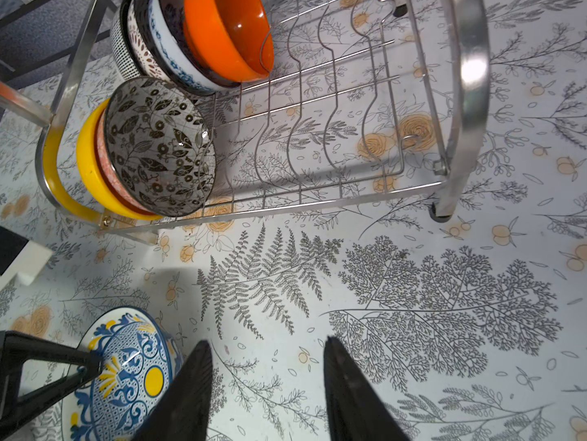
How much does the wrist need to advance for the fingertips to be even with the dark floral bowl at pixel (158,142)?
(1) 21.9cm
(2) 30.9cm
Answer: 1
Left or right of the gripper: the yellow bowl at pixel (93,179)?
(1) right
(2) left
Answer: 2
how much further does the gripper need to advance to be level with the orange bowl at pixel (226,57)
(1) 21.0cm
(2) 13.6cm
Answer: 1
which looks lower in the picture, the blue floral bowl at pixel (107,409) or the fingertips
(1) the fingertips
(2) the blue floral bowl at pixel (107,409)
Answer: 2
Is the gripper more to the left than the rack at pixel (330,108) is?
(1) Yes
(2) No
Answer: 1
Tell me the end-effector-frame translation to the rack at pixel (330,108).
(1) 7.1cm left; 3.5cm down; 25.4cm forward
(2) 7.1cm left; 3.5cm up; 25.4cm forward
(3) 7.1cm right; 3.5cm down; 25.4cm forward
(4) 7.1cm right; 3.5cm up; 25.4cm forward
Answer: 4
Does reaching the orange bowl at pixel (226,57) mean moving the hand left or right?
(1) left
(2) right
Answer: 1
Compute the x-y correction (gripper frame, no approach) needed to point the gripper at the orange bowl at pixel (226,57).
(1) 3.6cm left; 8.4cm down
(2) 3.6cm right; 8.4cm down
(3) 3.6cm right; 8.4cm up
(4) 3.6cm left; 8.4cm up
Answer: 4
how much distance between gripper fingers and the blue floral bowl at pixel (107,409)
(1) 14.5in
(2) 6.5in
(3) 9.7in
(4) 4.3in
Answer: 3
